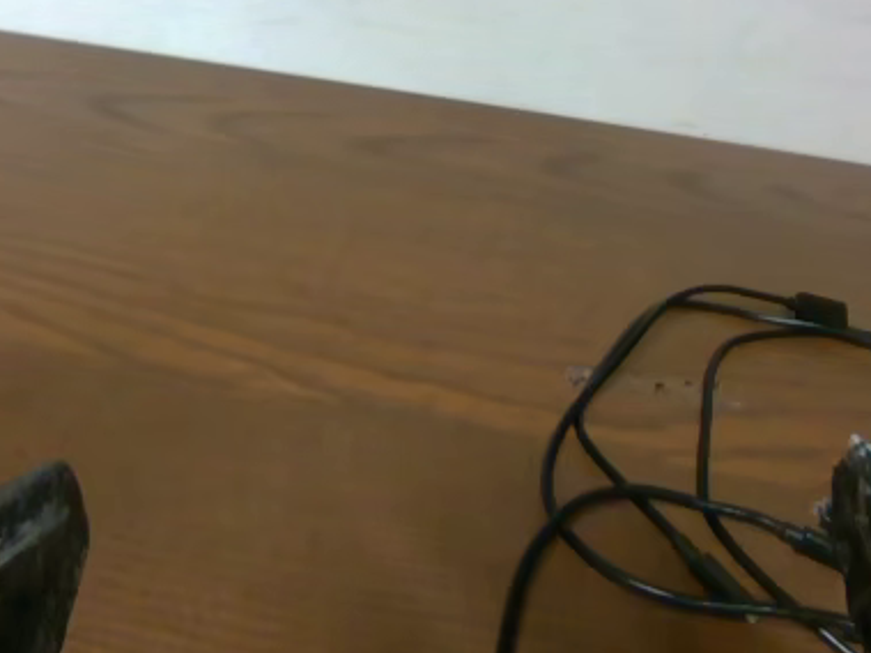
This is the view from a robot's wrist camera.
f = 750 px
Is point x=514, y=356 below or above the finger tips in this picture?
above
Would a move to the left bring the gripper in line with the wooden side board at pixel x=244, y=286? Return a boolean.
true
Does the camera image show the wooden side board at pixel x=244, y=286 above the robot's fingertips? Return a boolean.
true
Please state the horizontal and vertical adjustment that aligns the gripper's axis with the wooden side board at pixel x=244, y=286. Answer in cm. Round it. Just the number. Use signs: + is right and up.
(-10, -10)
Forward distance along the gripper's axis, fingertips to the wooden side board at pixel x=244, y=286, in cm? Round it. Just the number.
26
